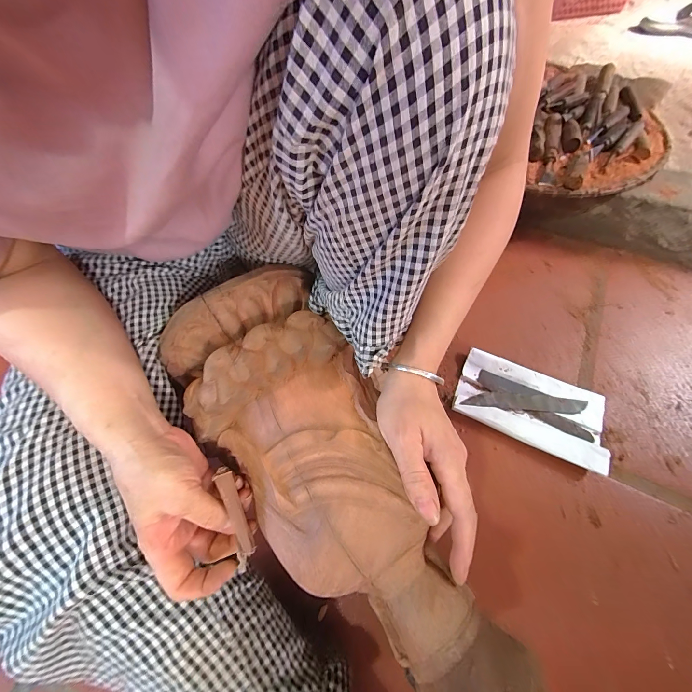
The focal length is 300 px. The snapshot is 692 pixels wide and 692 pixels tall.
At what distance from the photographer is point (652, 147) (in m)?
0.554

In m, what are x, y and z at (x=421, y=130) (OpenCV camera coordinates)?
(0.032, -0.092, 0.129)

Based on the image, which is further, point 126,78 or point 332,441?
point 332,441

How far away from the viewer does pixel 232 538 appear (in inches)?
10.12

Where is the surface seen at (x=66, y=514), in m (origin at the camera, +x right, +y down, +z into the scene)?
(-0.215, 0.130, 0.233)

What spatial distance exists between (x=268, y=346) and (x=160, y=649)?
25.3 centimetres

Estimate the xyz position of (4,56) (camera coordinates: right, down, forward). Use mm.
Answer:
(-145, -123, 128)

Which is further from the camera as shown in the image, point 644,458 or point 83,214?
point 644,458

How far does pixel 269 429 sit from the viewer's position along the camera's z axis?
25.9 cm

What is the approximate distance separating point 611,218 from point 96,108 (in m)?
0.747

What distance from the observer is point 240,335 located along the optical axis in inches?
12.22

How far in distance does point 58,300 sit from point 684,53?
148.4 cm

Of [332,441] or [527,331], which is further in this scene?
[527,331]

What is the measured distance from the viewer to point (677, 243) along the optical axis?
551 mm

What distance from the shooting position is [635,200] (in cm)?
52.1

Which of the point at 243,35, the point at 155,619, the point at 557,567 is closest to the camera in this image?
the point at 243,35

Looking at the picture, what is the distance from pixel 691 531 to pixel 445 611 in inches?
17.49

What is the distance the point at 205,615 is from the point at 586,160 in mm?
801

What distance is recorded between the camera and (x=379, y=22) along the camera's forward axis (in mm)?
109

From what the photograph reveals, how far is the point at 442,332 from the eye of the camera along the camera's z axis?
265 millimetres

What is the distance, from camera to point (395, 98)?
12.1 cm

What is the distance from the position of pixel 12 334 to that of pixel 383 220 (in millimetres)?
302

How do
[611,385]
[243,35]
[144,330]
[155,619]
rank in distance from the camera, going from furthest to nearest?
[611,385] > [144,330] > [155,619] > [243,35]
